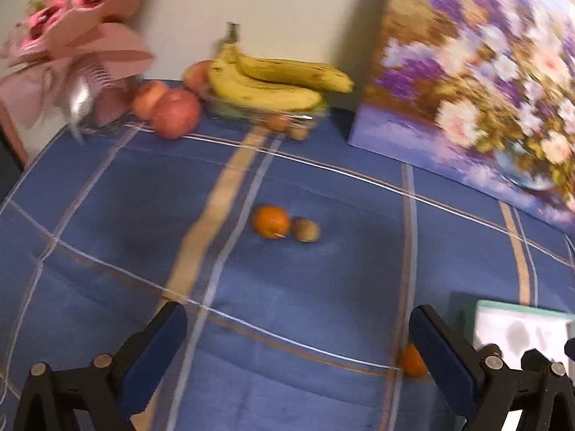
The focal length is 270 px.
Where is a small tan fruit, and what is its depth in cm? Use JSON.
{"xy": [304, 230], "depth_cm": 27.7}
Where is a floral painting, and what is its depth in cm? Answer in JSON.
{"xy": [493, 86], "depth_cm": 25.9}
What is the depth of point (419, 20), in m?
0.235
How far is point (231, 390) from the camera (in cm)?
19.7
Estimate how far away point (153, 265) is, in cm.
24.9
